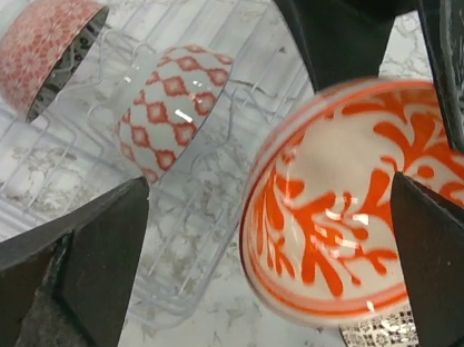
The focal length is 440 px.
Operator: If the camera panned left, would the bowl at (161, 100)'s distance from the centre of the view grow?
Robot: no
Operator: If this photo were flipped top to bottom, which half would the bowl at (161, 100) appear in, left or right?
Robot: left
